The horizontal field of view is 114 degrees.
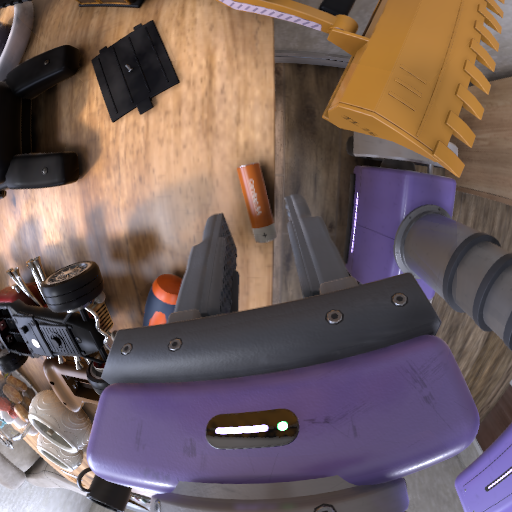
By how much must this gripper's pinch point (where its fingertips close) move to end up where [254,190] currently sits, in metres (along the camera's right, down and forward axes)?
(-0.003, -0.019, -0.006)

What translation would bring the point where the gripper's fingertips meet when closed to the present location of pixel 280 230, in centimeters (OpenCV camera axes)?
(8.8, -7.5, 78.6)

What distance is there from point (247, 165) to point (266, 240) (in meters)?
0.05

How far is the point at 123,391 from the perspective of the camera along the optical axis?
0.06 metres

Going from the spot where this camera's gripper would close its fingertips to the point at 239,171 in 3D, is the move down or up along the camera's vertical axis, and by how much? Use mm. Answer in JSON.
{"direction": "up", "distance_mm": 31}

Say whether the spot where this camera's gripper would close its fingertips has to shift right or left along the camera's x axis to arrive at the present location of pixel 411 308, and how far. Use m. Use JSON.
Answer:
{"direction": "right", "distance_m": 0.036}

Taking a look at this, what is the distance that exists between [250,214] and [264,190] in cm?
1.7

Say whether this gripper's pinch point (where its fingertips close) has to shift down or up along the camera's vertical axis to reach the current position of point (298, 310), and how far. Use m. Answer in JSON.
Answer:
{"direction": "down", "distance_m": 0.033}

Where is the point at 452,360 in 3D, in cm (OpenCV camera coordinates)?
(4.3, 2.3, 4.1)

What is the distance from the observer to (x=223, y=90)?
0.14 meters

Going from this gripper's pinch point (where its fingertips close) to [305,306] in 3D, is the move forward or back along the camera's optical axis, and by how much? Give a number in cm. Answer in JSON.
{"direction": "back", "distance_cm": 8.7}

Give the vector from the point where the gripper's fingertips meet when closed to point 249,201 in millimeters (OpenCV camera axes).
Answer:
(-6, -13, -2)

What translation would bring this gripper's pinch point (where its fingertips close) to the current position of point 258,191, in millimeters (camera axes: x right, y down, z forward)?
(-1, -19, -5)

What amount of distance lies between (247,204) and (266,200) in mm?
12

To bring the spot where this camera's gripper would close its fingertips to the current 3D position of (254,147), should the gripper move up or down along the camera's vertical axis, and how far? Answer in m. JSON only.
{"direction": "up", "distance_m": 0.049}

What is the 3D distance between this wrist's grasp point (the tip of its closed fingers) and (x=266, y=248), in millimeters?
26

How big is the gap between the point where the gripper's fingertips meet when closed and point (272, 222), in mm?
10

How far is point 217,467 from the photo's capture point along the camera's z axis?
0.122 feet

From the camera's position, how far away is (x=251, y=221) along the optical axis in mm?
157

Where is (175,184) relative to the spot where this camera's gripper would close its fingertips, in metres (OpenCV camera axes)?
(-0.056, -0.029, 0.008)
